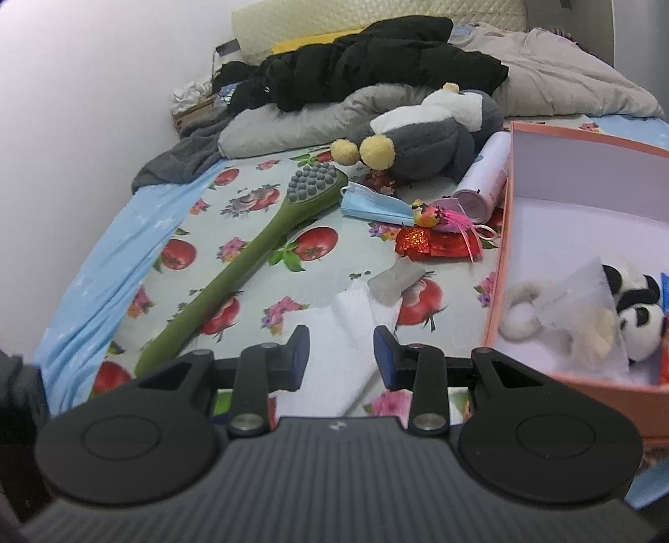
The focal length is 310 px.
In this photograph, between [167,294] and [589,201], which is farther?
[167,294]

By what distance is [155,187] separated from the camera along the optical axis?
835 mm

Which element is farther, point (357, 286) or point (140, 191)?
point (140, 191)

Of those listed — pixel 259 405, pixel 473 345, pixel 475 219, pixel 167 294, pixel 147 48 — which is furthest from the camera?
pixel 147 48

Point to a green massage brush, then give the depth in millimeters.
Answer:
(250, 259), 432 millimeters

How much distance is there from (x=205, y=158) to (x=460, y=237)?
72.4 centimetres

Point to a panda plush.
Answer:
(635, 309)

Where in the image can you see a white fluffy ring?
(521, 315)

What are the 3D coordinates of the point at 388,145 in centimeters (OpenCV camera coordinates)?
(6.6, -15.3, 39.2)

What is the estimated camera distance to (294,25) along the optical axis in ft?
4.883

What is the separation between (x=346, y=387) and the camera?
0.928ft

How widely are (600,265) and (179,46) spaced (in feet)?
7.458

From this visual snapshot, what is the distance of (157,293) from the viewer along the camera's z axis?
42.7 cm

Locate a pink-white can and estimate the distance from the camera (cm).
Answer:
[485, 179], 36.9 cm

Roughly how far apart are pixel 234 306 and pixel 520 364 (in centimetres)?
37.5

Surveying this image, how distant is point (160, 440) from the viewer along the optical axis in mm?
48

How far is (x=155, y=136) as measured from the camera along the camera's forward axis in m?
1.525

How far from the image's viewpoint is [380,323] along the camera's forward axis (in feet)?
1.050

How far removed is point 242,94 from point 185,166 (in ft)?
1.153

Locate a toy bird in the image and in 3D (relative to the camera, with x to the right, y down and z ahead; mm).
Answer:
(430, 213), at (115, -59, 376)

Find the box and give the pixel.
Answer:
(501, 267)

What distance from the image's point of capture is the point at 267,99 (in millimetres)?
827

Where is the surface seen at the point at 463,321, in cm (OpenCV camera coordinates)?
(12.8, 6.3, 29.8)
